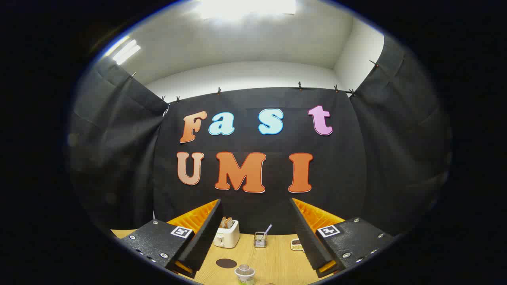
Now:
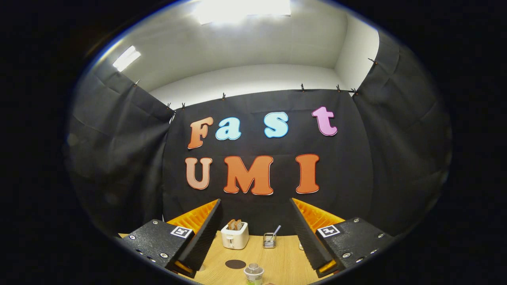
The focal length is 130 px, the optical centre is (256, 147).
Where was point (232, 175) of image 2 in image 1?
[223, 171]
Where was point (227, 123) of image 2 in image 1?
[221, 118]
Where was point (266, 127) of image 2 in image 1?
[260, 124]
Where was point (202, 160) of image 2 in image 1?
[193, 154]
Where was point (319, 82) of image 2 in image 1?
[316, 81]
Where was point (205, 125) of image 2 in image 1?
[198, 119]
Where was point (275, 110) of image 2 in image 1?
[271, 107]
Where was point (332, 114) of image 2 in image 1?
[328, 114]
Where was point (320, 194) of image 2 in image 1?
[312, 193]
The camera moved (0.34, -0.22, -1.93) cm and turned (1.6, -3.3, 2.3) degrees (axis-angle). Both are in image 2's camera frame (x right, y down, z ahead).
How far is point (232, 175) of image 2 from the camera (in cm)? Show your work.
Match in image 1: (223, 171)
Lens distortion: too large to triangulate
Depth by eye ≈ 85.0 cm
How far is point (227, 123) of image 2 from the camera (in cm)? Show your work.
Match in image 1: (221, 118)
Lens distortion: too large to triangulate
Depth by eye ≈ 104.8 cm
